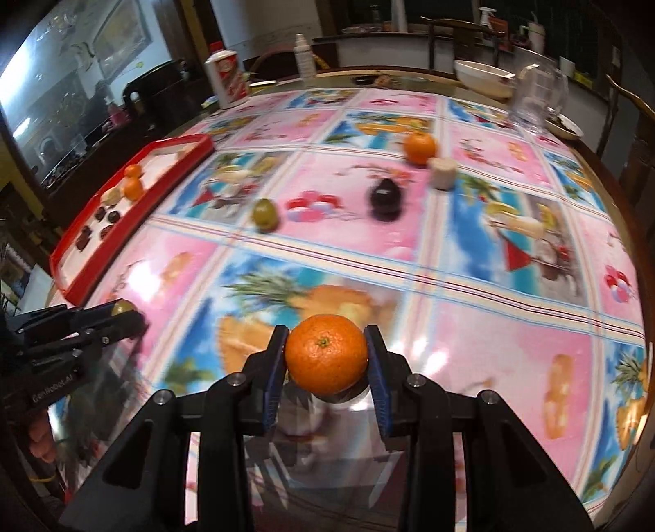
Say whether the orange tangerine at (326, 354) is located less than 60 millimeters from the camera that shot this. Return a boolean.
False
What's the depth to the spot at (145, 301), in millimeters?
174 millimeters.
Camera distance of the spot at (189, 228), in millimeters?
218 millimeters.
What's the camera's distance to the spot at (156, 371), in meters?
0.136 meters.
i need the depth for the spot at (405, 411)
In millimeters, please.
64 millimeters.
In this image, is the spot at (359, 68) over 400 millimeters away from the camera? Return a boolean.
True
